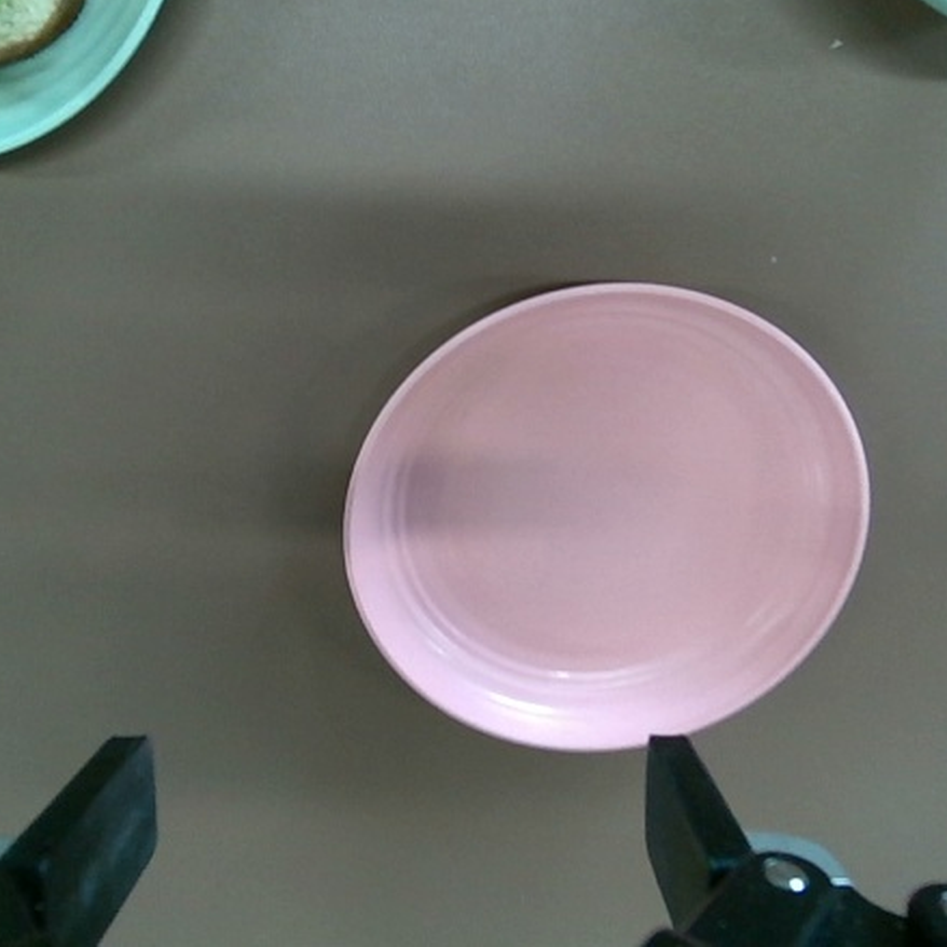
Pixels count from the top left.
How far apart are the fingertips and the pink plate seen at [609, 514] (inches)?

about 7.5 inches

